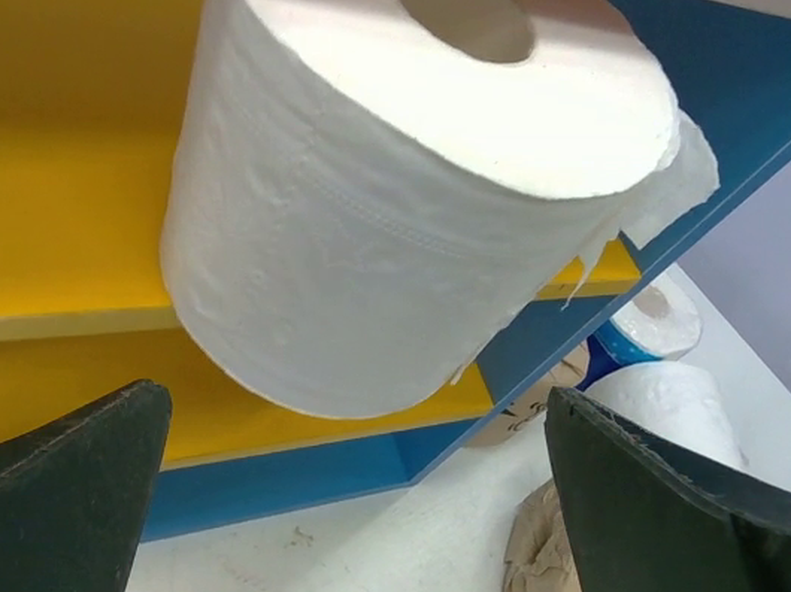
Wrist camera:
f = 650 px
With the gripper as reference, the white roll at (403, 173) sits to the right.
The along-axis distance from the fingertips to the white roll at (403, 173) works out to 1.3 centimeters.
